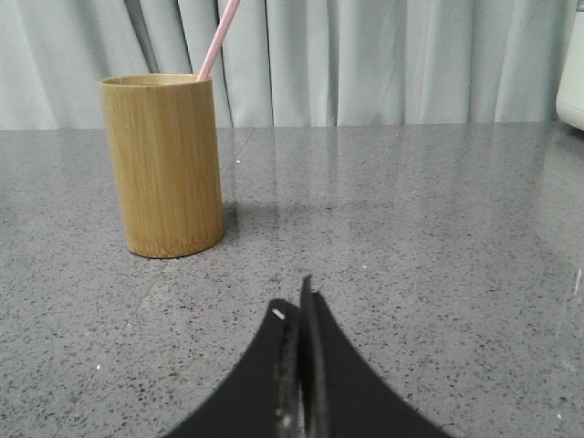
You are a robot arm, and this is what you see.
Q1. Along the gripper's forward direction, how far do the fingertips have left to the holder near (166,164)?
A1. 21.3 centimetres more.

Q2. Check whether the chopstick sits less than 49 centimetres away from the jaw tips.
A2. Yep

Q3. The gripper needs to line up with the holder; what side-to-side move does that take?
A3. That's 9.2 centimetres to the left.

